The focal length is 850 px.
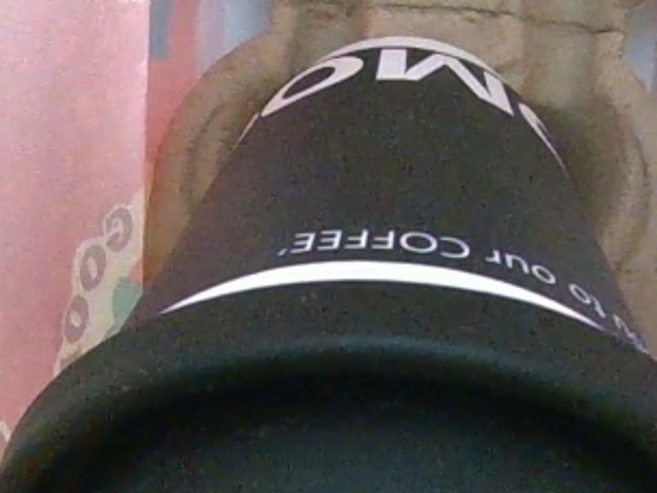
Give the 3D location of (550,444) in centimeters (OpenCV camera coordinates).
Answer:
(2.0, 1.8, 7.2)

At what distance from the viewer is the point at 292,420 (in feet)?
0.235

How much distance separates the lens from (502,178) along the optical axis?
0.111 metres

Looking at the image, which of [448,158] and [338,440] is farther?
[448,158]

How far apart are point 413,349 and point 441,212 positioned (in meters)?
0.029

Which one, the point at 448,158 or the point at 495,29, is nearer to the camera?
the point at 448,158

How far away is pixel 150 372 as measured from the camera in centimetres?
7.4

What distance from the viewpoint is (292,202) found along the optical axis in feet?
0.336

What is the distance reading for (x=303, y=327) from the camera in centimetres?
7.3

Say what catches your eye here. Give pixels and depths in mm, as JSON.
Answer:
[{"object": "upright takeout coffee", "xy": [385, 251], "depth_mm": 87}]

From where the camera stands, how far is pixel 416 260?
8.5 cm

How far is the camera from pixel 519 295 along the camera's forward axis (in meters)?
0.083

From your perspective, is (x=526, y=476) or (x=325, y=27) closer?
(x=526, y=476)

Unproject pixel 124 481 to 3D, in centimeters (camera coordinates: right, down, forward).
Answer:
(-1.8, 2.1, 7.6)

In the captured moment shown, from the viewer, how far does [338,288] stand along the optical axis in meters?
0.079

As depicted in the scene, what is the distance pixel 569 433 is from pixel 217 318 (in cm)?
3.4

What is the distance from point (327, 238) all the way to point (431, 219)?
0.012m

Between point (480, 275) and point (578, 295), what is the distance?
0.043 ft
